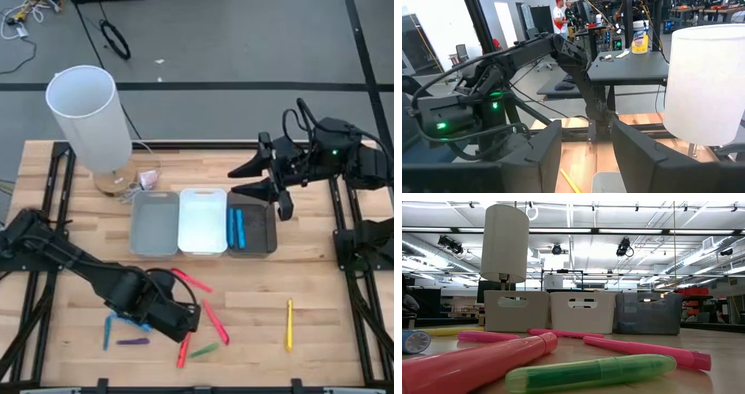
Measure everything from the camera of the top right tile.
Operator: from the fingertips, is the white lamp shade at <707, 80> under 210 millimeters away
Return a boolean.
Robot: False
